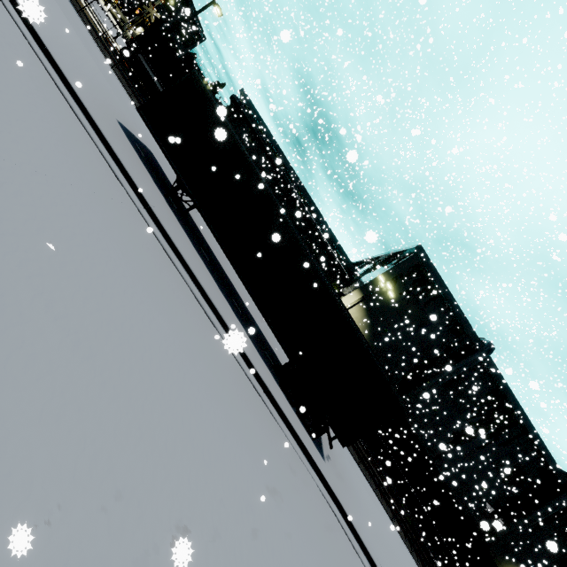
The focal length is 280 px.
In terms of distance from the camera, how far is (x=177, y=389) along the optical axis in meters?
5.20

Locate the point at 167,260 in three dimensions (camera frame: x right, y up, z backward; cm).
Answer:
(-341, 67, -836)

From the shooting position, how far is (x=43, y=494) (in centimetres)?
249

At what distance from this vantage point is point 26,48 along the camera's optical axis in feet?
25.4

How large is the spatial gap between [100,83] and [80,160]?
26.9 ft

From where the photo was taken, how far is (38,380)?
301 centimetres

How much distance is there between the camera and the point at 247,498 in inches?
207

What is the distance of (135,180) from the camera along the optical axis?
351 inches

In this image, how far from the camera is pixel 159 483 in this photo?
3645mm

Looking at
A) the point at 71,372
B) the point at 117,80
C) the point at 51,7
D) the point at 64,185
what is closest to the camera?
the point at 71,372

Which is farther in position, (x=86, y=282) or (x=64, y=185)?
(x=64, y=185)

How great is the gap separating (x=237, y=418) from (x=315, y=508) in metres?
3.93

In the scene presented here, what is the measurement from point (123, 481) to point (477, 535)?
4239cm

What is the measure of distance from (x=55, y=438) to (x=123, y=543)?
1.26 meters

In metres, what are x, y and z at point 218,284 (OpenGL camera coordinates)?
(-2.53, -0.05, -11.02)

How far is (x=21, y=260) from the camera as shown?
12.0 feet

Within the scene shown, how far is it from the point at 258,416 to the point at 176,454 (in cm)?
397

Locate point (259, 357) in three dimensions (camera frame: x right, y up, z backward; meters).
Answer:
(-0.90, -2.73, -10.46)

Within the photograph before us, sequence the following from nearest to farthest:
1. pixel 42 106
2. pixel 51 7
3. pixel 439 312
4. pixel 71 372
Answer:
pixel 71 372 < pixel 42 106 < pixel 51 7 < pixel 439 312

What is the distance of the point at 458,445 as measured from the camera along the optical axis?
30.4 metres

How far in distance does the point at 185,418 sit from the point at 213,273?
7.04 m

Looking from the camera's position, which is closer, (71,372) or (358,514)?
(71,372)

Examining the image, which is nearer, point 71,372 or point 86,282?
point 71,372
